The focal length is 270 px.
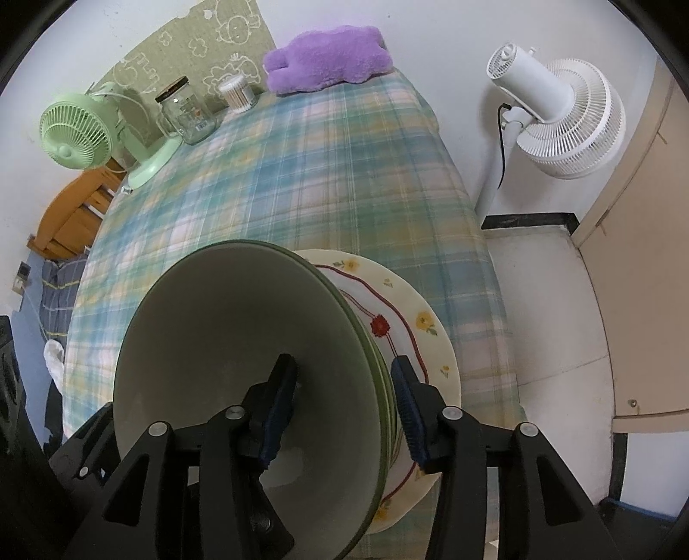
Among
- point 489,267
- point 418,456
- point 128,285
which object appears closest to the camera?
point 418,456

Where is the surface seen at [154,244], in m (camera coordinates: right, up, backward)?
(-0.276, 0.075, -0.314)

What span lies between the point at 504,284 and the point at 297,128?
0.918 metres

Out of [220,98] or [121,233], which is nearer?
[121,233]

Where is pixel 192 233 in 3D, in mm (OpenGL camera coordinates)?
(-193, 79, -296)

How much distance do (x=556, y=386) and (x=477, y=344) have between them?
36.50 inches

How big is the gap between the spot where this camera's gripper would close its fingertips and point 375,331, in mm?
34

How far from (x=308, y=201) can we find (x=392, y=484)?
0.849 feet

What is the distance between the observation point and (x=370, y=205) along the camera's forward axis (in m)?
0.246

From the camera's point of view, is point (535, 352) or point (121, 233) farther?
point (535, 352)

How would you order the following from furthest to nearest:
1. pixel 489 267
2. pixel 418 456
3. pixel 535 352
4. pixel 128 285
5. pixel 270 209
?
pixel 535 352
pixel 128 285
pixel 270 209
pixel 489 267
pixel 418 456

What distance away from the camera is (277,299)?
10.3cm

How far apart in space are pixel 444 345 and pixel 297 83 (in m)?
0.477

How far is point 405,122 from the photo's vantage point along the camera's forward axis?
11.35 inches

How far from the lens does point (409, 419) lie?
8.2 cm

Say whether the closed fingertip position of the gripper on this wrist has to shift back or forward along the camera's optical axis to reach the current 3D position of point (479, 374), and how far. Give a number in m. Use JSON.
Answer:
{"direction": "forward", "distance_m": 0.042}

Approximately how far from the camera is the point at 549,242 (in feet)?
2.931

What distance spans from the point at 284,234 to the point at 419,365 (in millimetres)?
183

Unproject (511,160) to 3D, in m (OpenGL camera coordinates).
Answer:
(0.524, 0.419, -0.624)

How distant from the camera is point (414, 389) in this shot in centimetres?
8.9

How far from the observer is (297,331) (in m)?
0.110

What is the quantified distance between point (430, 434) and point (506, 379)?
0.136 meters

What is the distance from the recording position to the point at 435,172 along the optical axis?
0.806ft

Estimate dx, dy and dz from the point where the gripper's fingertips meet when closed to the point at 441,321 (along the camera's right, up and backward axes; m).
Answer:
(0.074, 0.016, -0.063)

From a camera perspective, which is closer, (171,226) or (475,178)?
(171,226)

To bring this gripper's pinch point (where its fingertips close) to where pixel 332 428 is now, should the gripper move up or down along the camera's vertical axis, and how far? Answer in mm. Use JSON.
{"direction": "down", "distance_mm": 18}

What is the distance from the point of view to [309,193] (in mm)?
270
